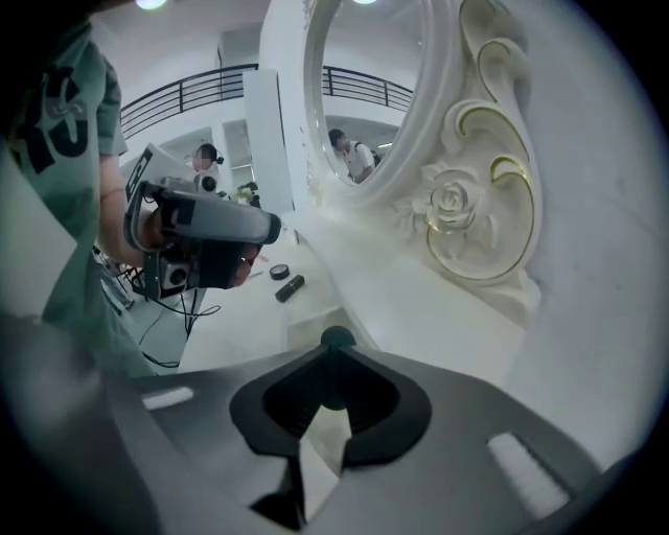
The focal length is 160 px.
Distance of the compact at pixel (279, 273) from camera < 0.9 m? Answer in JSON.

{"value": true}

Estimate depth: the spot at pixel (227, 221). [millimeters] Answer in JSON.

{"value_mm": 84}

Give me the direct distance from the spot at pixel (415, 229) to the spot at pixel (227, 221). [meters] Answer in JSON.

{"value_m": 0.215}

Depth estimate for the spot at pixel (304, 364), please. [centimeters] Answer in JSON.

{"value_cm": 8.0}

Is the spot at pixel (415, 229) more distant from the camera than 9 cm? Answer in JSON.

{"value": true}

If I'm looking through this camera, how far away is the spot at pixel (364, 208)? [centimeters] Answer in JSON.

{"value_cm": 28.7}

